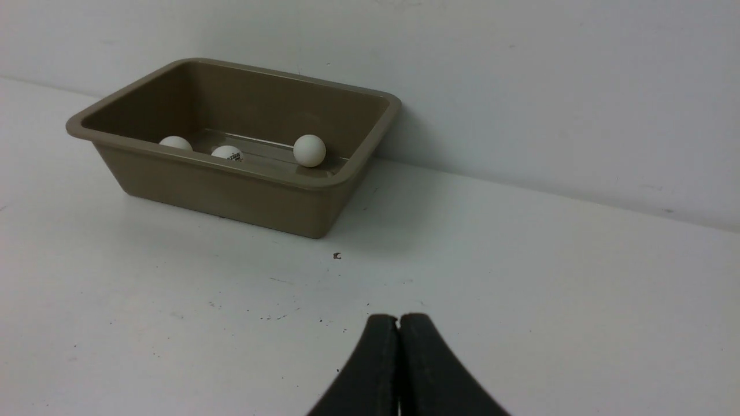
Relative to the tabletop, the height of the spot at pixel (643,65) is 6.6 inches.
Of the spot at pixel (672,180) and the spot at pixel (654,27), the spot at pixel (672,180) is lower.
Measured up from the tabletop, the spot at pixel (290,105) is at 2.3 inches.
